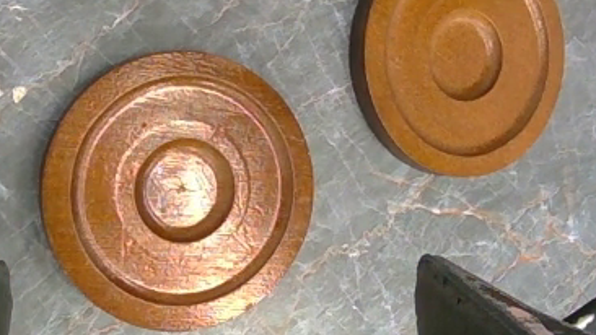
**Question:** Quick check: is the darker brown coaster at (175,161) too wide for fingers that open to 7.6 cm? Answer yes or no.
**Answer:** yes

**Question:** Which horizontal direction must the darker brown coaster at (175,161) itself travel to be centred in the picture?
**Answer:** right

